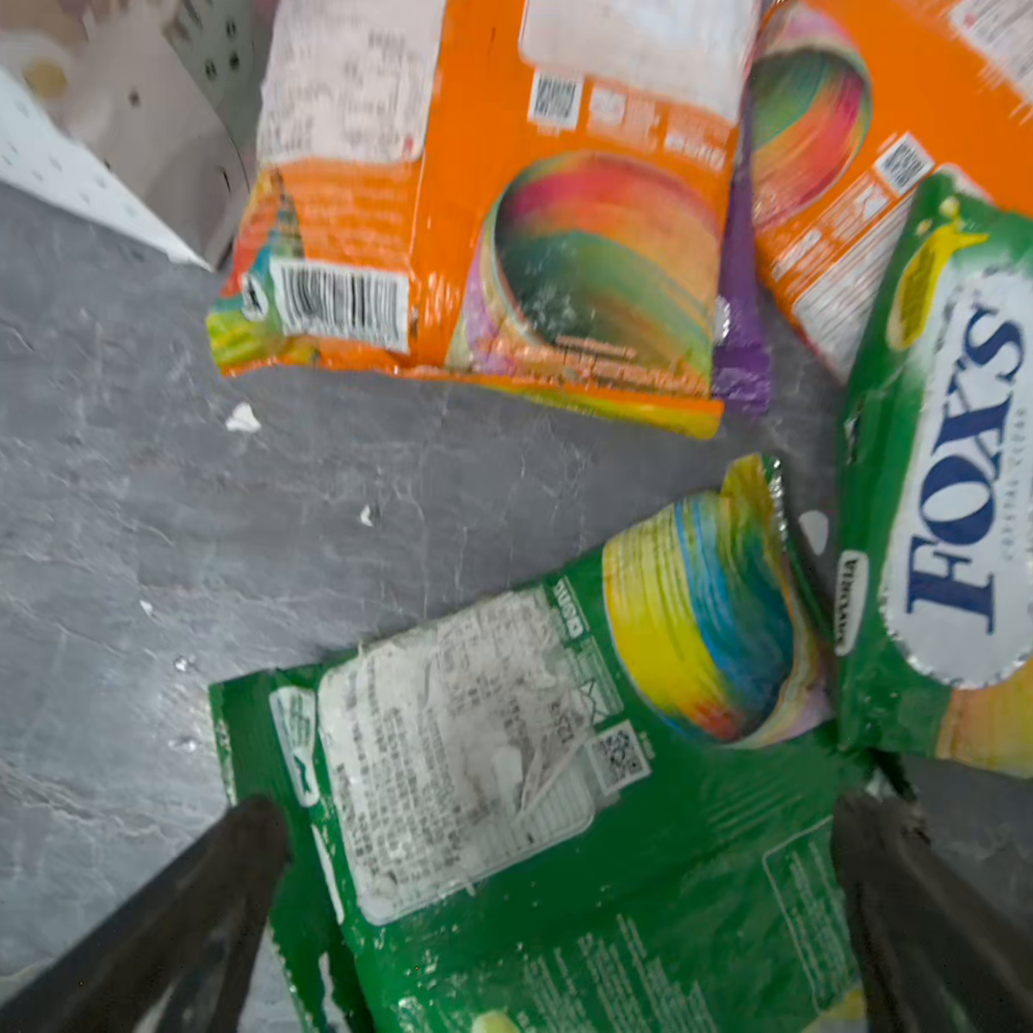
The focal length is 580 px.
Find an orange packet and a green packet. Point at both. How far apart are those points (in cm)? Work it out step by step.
Orange packet: pixel (490, 205), depth ~ 13.7 cm
Green packet: pixel (510, 777), depth ~ 13.8 cm
Gap in the image plane ~ 12.6 cm
Depth gap = 13.8 - 13.7 = 0.1 cm
Total distance = sqrt(gap in the image plane**2 + depth gap**2) = sqrt(12.6**2 + 0.1**2) = 12.6 cm
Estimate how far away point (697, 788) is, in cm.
13.6
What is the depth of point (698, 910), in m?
0.133
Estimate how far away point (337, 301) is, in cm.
14.2
